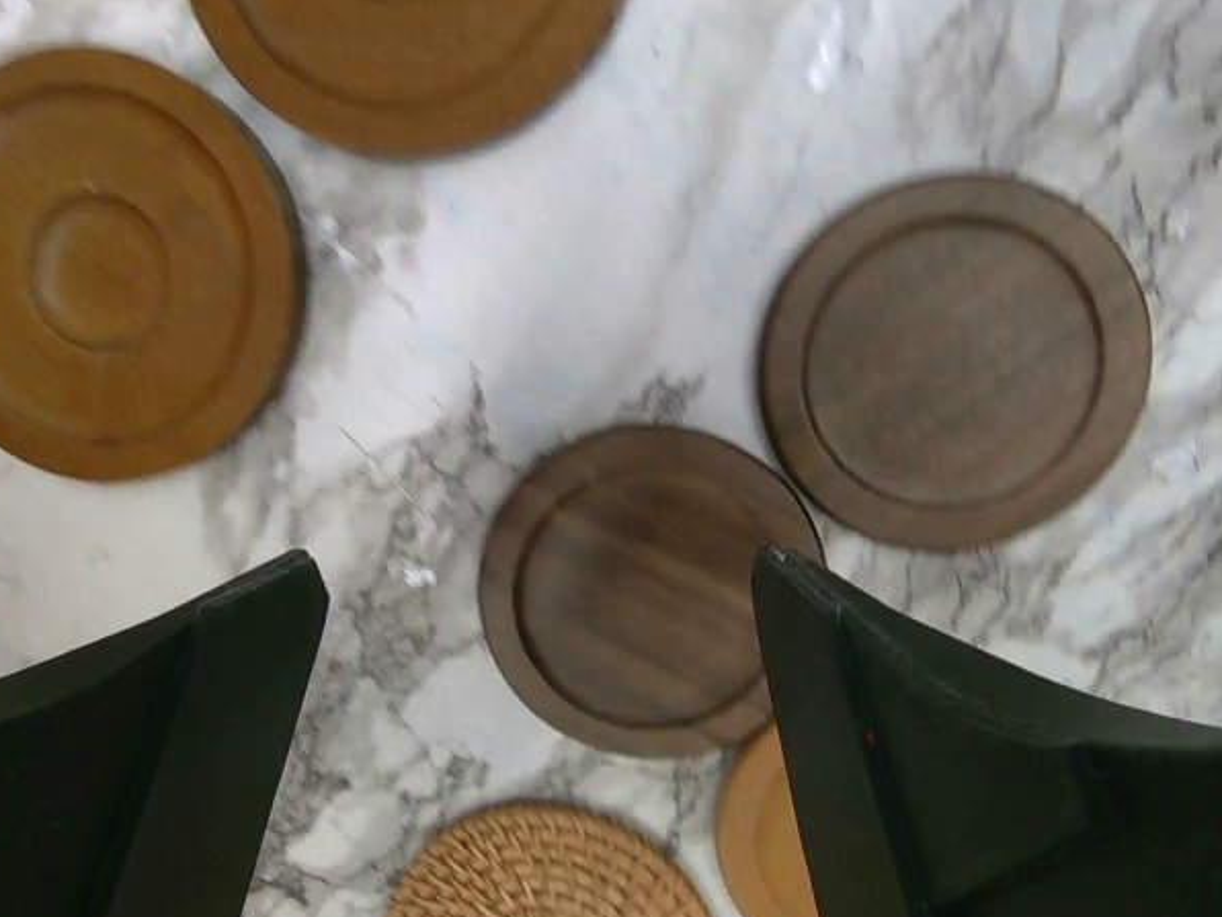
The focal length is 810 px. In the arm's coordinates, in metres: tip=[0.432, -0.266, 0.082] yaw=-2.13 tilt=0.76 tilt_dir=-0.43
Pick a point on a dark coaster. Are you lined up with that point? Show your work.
Dark coaster: at (958, 347)
Spot straight below the gripper: (572, 512)
Offset right in the picture ≈ 0.092 m
Offset up in the picture ≈ 0.041 m
Picture right, in the arm's axes = (cos(yaw), sin(yaw)) = (cos(-2.13), sin(-2.13)) = (-0.531, -0.848)
Picture up, in the arm's axes = (-sin(yaw), cos(yaw)) = (0.848, -0.531)
Move = offset right × picture right + offset up × picture up = 0.092 × (-0.531, -0.848) + 0.041 × (0.848, -0.531) = (-0.014, -0.100) m
New position = tip + move = (0.432, -0.266) + (-0.014, -0.100) = (0.418, -0.366) m
Distance to move = √((-0.014)² + (-0.100)²) = 0.101 m
Lined up (within 0.02 m)? 0.101 ≥ 0.02, so no
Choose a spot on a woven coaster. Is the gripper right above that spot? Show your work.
Woven coaster: at (519, 874)
Spot straight below the gripper: (572, 512)
Offset right in the picture ≈ -0.015 m
Offset up in the picture ≈ -0.106 m
Picture right, in the arm's axes = (cos(yaw), sin(yaw)) = (cos(-2.13), sin(-2.13)) = (-0.531, -0.848)
Picture up, in the arm's axes = (-sin(yaw), cos(yaw)) = (0.848, -0.531)
Move = offset right × picture right + offset up × picture up = -0.015 × (-0.531, -0.848) + (-0.106) × (0.848, -0.531) = (-0.082, 0.069) m
New position = tip + move = (0.432, -0.266) + (-0.082, 0.069) = (0.350, -0.197) m
Distance to move = √((-0.082)² + 0.069²) = 0.107 m
Lined up (within 0.02 m)? 0.107 ≥ 0.02, so no
